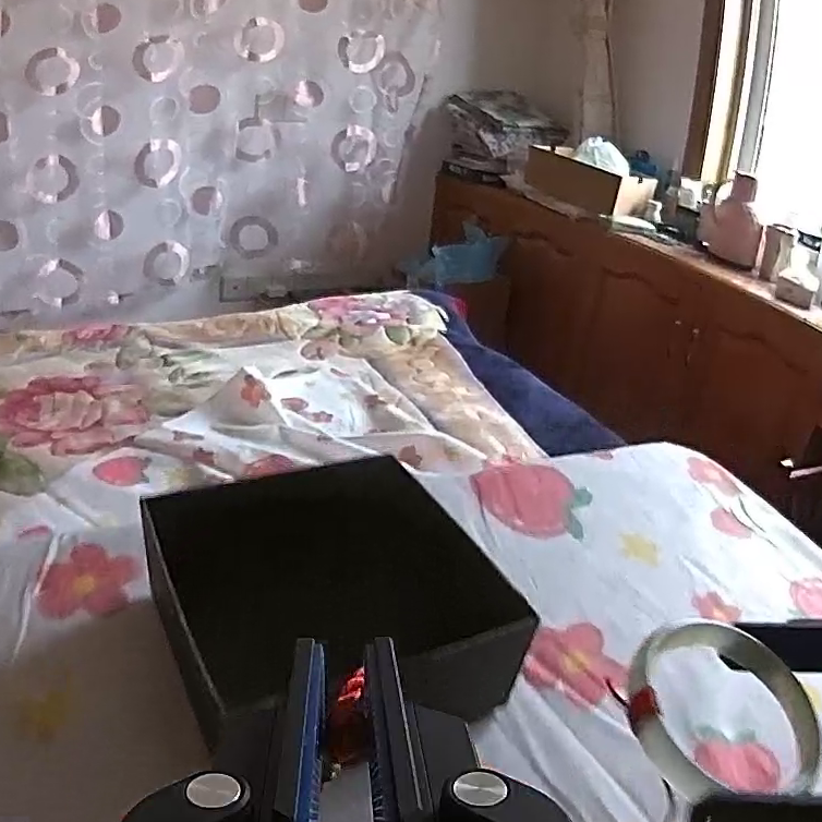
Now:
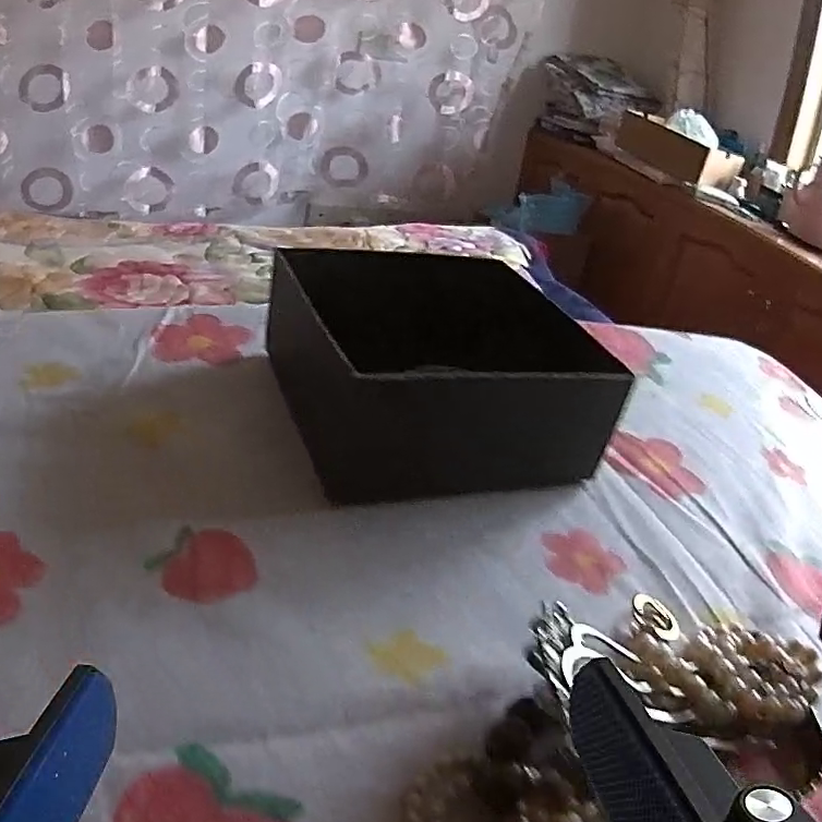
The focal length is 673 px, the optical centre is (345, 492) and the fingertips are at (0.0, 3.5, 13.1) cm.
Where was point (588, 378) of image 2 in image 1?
[484, 642]
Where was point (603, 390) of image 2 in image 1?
[503, 646]
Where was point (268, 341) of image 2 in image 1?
[152, 582]
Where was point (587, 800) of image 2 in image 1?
out of view
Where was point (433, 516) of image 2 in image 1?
[333, 791]
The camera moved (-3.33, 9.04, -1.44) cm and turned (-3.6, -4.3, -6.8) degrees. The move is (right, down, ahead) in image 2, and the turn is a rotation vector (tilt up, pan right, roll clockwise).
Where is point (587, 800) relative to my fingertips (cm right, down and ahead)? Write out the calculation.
Same point in image 1: out of view, so can't triangulate
Depth ≈ 16.1 cm
Right of the camera ≈ 6.6 cm
Down from the camera ≈ 8.4 cm
From the fingertips = (right, down, depth) − fingertips = (6.6, 8.4, 16.1) − (0.0, 3.5, 13.1) = (6.6, 4.9, 3.0) cm
Is that point where the fingertips would close? no
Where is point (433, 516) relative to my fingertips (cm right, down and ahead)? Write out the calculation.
Same point in image 1: (333, 791)
Lens distortion: too large to triangulate
Depth ≈ 26.0 cm
Right of the camera = (x − centre x) × depth / focal length = (433 − 345) × 26.0 / 673 = 3.4 cm
Down from the camera = (y − centre y) × depth / focal length = (516 − 492) × 26.0 / 673 = 0.9 cm
From the fingertips = (right, down, depth) − fingertips = (3.4, 0.9, 26.0) − (0.0, 3.5, 13.1) = (3.4, -2.6, 12.9) cm
Is that point where the fingertips would close? no
